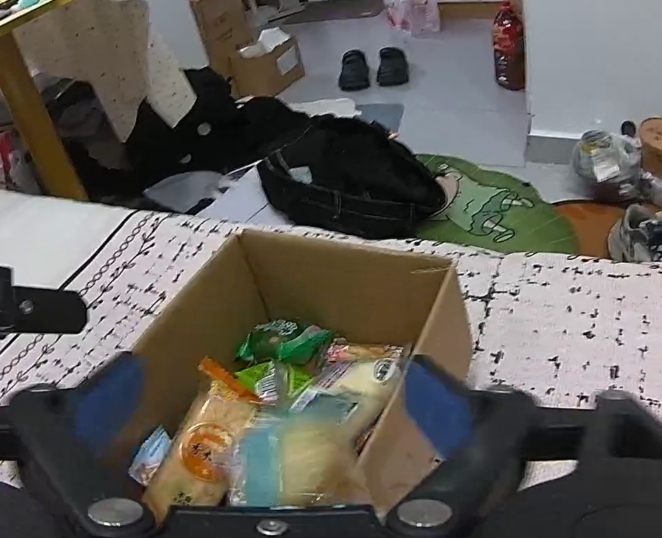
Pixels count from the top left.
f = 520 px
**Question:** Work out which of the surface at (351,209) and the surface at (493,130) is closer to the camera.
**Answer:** the surface at (351,209)

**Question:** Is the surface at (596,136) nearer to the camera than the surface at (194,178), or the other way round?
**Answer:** the surface at (596,136)

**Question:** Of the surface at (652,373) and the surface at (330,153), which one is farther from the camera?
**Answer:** the surface at (330,153)

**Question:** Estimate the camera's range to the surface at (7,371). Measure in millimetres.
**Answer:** 422 mm

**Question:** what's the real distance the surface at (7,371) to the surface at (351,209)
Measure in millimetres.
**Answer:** 741 mm

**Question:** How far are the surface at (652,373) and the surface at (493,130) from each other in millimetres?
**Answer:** 1270 mm

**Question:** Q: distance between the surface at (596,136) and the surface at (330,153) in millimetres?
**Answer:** 614 mm

